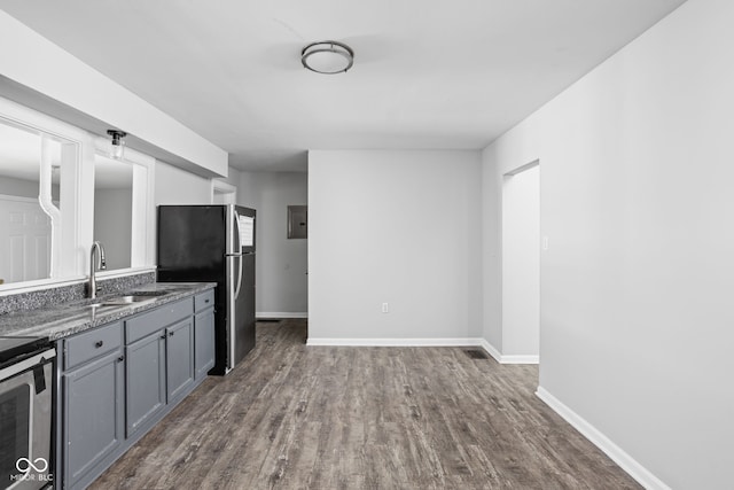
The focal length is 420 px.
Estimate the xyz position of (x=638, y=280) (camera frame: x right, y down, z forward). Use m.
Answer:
(1.50, 0.20, 2.33)

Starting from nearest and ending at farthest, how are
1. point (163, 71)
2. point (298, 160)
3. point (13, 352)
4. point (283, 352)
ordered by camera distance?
point (13, 352), point (163, 71), point (283, 352), point (298, 160)

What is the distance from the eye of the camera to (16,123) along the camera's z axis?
8.14 feet

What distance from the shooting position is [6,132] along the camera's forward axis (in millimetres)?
2605

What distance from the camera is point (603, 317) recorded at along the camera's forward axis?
2.66 m

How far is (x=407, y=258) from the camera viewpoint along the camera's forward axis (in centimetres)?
524

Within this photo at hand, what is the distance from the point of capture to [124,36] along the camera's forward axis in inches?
90.4

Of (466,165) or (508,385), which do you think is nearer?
(508,385)

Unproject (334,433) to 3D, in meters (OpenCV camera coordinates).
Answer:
(-0.22, 1.28, 2.87)

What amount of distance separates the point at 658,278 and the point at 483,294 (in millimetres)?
3071

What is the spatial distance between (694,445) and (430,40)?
2408 millimetres

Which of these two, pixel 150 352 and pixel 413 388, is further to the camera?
pixel 413 388

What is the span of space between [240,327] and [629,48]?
3.99 m

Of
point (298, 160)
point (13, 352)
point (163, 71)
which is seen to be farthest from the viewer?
point (298, 160)

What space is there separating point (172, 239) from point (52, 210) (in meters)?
1.27

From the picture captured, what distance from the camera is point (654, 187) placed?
2203mm

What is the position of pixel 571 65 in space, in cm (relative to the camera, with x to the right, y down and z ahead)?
(132, -115, 271)

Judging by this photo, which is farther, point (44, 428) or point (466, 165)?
point (466, 165)

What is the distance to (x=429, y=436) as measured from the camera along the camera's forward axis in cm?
282

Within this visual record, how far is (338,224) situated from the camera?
5.20 metres

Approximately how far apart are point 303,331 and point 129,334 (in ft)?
11.8

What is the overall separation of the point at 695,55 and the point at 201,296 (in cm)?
375

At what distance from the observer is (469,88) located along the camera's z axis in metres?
3.15
